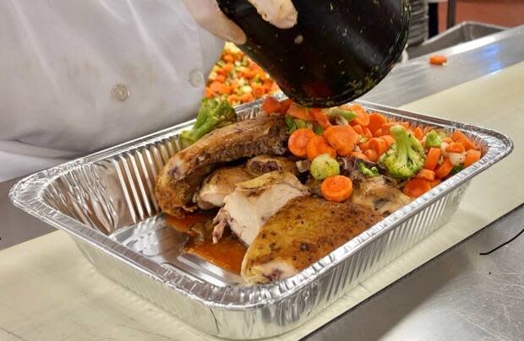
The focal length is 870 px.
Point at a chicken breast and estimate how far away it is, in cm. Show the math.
Pixel: (302, 236)
Edges: (241, 272), (366, 208)
Apparent size = √((366 - 241)² + (272 - 208)²) = 140 px
True size ≈ 9.9 cm
Depth = focal length · true size / apparent size = 870 · 9.9 / 140 = 61.5 cm
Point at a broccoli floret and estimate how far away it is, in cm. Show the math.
Pixel: (209, 120)
Edges: (180, 142), (230, 105)
Apparent size = √((230 - 180)² + (142 - 105)²) = 62 px
True size ≈ 5.5 cm
Depth = focal length · true size / apparent size = 870 · 5.5 / 62 = 77.2 cm
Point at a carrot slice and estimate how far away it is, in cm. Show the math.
Pixel: (341, 138)
Edges: (325, 129), (354, 146)
Apparent size = √((354 - 325)² + (146 - 129)²) = 34 px
True size ≈ 2.7 cm
Depth = focal length · true size / apparent size = 870 · 2.7 / 34 = 69.1 cm
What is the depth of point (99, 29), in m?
0.83
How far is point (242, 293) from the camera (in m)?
0.55
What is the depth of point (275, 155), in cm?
73.1
